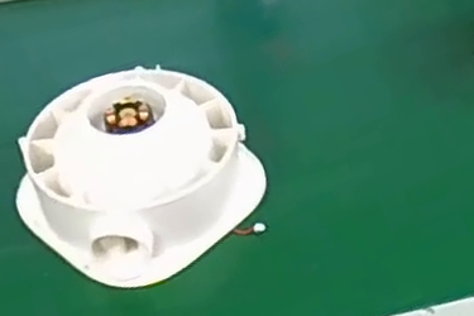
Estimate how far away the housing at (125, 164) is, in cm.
50.8
